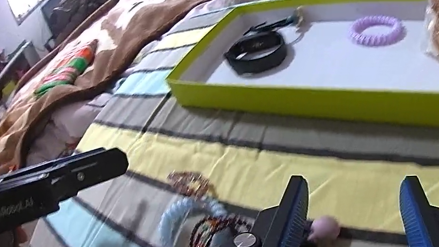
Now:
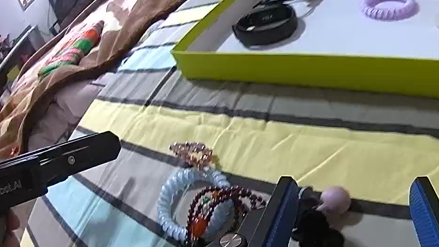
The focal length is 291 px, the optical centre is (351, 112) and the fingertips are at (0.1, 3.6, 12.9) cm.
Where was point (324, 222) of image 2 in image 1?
out of view
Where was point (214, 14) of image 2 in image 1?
[206, 40]
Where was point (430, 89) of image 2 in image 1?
[415, 118]
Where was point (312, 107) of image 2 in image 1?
[303, 137]
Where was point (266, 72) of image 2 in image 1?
[258, 101]
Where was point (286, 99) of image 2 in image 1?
[278, 129]
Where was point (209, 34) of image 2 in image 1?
[201, 61]
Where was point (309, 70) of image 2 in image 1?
[299, 100]
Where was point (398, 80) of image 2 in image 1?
[384, 110]
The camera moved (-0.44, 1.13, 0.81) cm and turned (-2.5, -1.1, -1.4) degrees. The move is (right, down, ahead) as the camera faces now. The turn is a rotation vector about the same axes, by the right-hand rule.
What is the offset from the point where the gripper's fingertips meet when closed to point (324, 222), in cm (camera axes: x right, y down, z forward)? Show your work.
Match in image 1: out of view, so can't triangulate
Depth ≈ 12.3 cm
Right of the camera ≈ -1.2 cm
Down from the camera ≈ 4.9 cm
Offset = (right, down, depth) - fingertips = (-1.2, 4.9, 12.3) - (0.1, 3.6, 12.9) = (-1.3, 1.3, -0.6) cm
Between the fingers? maybe
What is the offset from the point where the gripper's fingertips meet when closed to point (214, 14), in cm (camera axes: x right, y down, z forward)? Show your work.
Match in image 1: (206, 40)
Lens distortion: too large to triangulate
Depth ≈ 28.1 cm
Right of the camera ≈ -15.1 cm
Down from the camera ≈ -10.7 cm
Offset = (right, down, depth) - fingertips = (-15.1, -10.7, 28.1) - (0.1, 3.6, 12.9) = (-15.2, -14.3, 15.2) cm
Between the fingers? no
